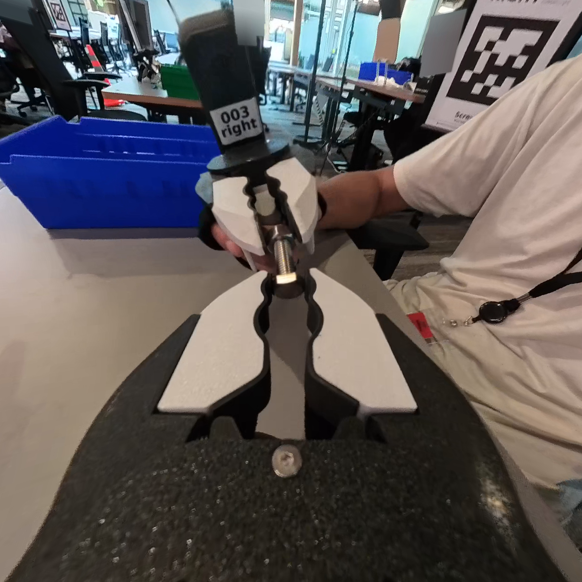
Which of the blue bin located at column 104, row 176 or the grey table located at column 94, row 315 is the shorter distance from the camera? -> grey table
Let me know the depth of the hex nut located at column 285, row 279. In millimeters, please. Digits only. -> 119
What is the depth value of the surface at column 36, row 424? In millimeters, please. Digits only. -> 183
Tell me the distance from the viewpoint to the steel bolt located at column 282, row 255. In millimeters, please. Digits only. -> 128
